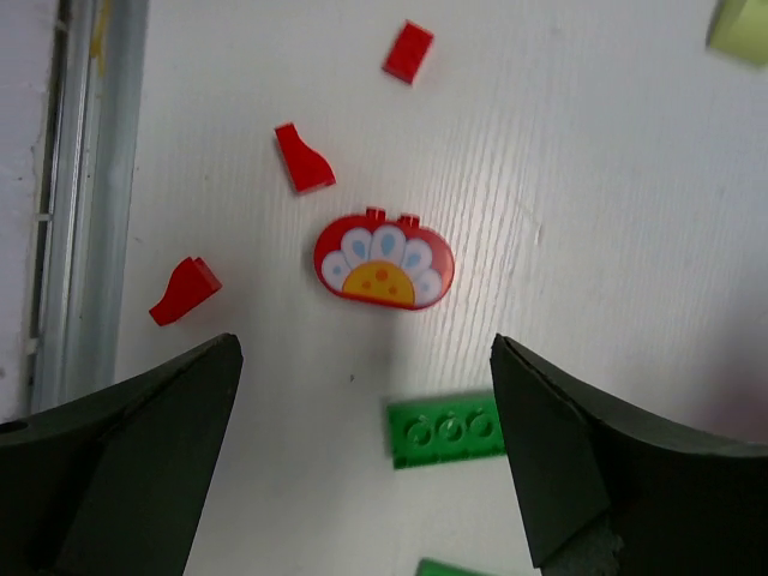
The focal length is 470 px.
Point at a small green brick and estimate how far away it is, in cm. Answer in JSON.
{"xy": [438, 431], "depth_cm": 23.9}
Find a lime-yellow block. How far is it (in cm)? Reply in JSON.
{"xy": [739, 33], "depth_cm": 23.2}
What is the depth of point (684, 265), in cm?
25.1
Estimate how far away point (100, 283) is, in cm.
23.5
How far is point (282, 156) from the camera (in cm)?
23.4
